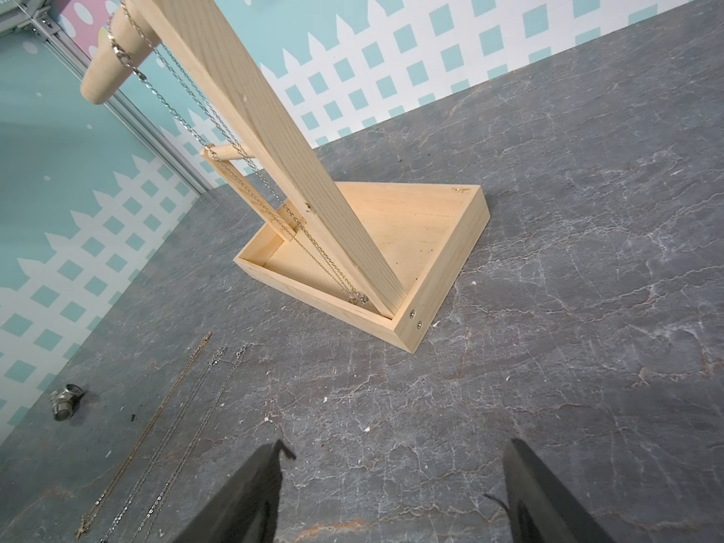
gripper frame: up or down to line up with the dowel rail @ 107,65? up
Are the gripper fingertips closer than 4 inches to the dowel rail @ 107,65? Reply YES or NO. NO
